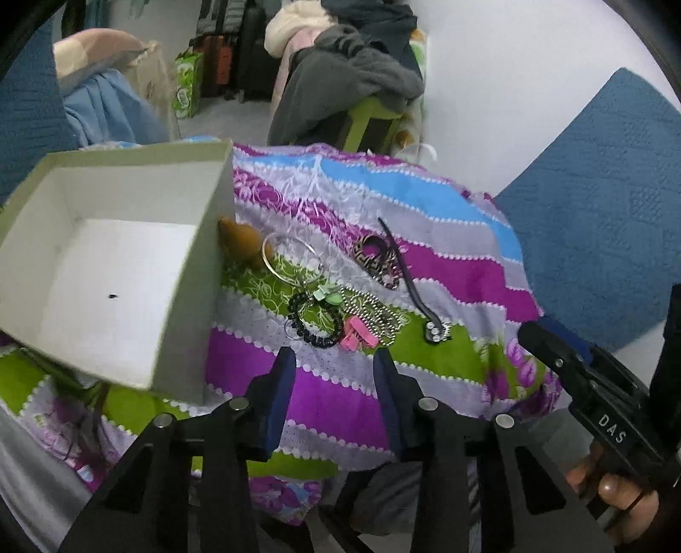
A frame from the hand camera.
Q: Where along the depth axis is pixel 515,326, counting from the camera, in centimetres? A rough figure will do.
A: 30cm
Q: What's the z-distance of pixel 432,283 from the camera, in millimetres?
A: 286mm
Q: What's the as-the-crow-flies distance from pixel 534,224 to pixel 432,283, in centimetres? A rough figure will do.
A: 25cm
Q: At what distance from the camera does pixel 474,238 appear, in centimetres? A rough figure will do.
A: 32cm
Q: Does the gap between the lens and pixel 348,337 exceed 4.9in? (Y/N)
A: Y
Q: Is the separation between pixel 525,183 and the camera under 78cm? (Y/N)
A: Y
